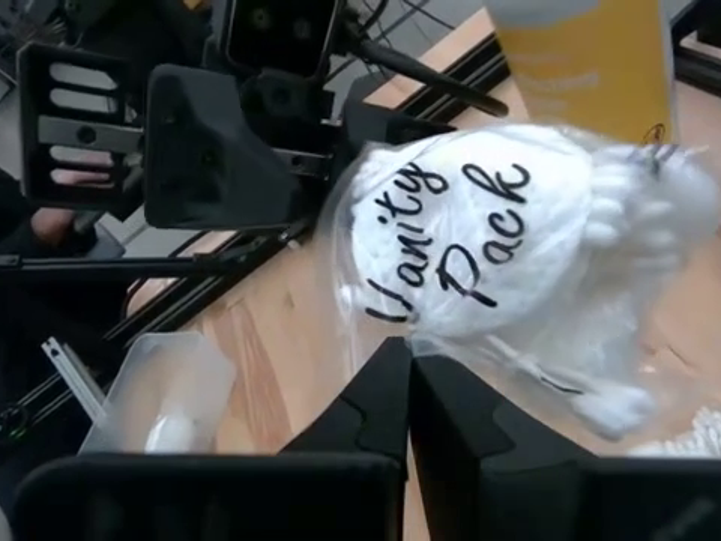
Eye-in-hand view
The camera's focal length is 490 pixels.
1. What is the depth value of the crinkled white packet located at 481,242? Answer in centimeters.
10.8 cm
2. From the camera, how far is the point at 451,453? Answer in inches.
2.8 in
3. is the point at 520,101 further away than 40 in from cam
no
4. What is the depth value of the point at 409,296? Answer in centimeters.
11.1 cm
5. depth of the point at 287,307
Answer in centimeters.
57.6 cm
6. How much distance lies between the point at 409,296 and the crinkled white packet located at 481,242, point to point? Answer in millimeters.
20 mm
